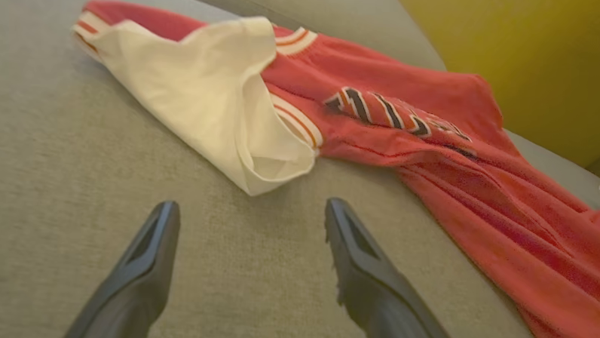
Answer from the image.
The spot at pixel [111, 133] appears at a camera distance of 16.9 centimetres.
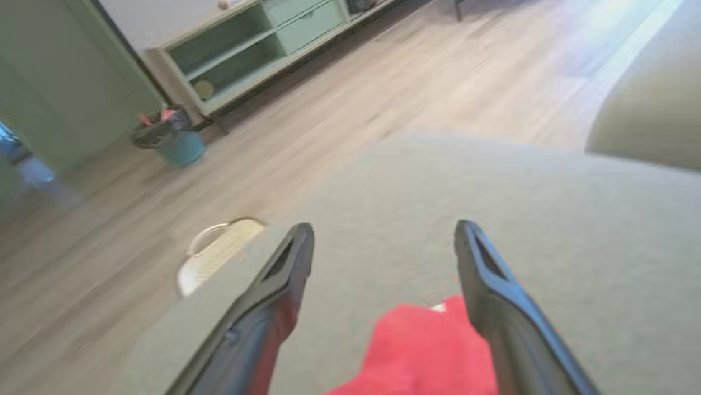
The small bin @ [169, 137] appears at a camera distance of 178.4 centimetres.
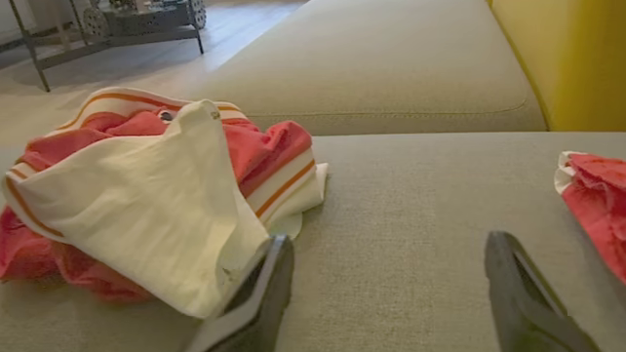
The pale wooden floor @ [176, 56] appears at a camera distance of 253.5 centimetres.
